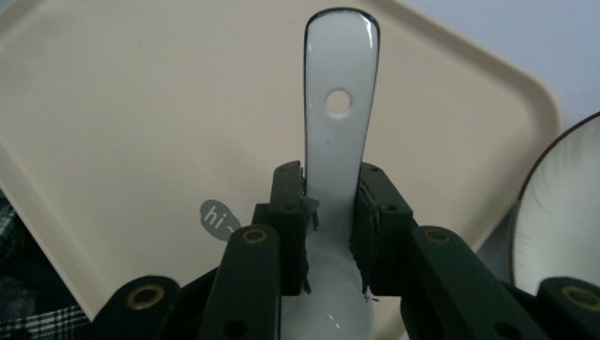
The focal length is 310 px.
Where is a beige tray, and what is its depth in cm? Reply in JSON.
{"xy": [153, 118], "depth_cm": 21.4}
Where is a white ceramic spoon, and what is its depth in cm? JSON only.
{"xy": [338, 60], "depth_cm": 8.0}
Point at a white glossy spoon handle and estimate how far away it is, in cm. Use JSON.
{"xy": [343, 31], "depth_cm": 7.7}
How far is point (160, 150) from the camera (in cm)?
20.6
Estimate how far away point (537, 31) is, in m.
0.195
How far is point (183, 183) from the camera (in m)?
0.197
